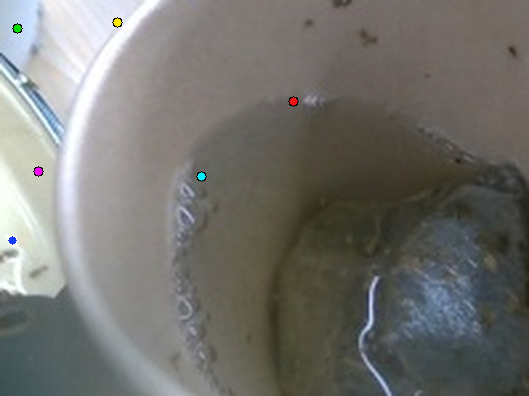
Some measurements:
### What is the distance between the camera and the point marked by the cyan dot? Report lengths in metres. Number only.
0.095

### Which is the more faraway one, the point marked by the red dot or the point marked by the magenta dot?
point marked by the magenta dot

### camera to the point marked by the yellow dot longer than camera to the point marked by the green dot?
Yes

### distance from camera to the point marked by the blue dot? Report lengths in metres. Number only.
0.164

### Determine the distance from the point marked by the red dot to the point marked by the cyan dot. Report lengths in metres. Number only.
0.022

